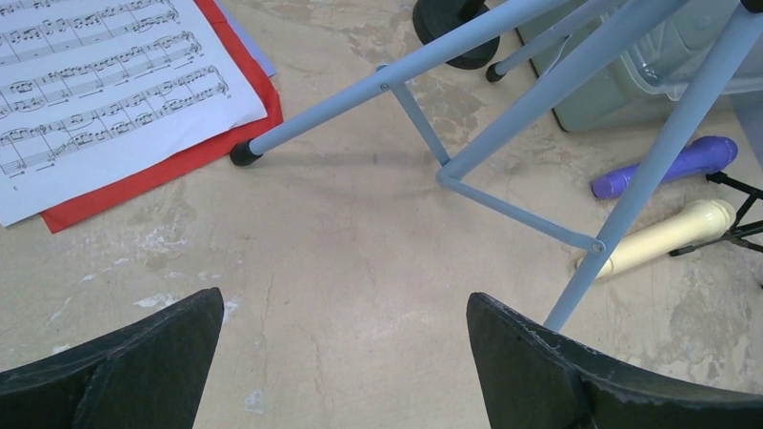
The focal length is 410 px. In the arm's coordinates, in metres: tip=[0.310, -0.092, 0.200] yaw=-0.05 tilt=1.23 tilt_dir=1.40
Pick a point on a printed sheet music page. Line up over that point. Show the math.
Printed sheet music page: at (102, 83)
Going straight down, the gripper lands at: (279, 346)
Gap right in the image ≈ -0.159 m
Gap up in the image ≈ 0.200 m
Image right, in the arm's axes = (cos(yaw), sin(yaw)) = (cos(-0.05), sin(-0.05)) = (0.999, -0.050)
Image up, in the arm's axes = (-sin(yaw), cos(yaw)) = (0.050, 0.999)
Move = gap right × image right + gap up × image up = -0.159 × (0.999, -0.050) + 0.200 × (0.050, 0.999) = (-0.149, 0.208) m
Goal = tip + move = (0.310, -0.092) + (-0.149, 0.208) = (0.161, 0.116) m
Distance to move = √((-0.149)² + 0.208²) = 0.256 m
Lined up already (within 0.02 m)? 0.256 ≥ 0.02, so no
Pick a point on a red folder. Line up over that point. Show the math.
Red folder: at (82, 207)
Going straight down, the gripper lands at: (279, 346)
Gap right in the image ≈ -0.151 m
Gap up in the image ≈ 0.093 m
Image right, in the arm's axes = (cos(yaw), sin(yaw)) = (cos(-0.05), sin(-0.05)) = (0.999, -0.050)
Image up, in the arm's axes = (-sin(yaw), cos(yaw)) = (0.050, 0.999)
Move = gap right × image right + gap up × image up = -0.151 × (0.999, -0.050) + 0.093 × (0.050, 0.999) = (-0.146, 0.100) m
Goal = tip + move = (0.310, -0.092) + (-0.146, 0.100) = (0.164, 0.008) m
Distance to move = √((-0.146)² + 0.100²) = 0.177 m
Lined up already (within 0.02 m)? 0.177 ≥ 0.02, so no
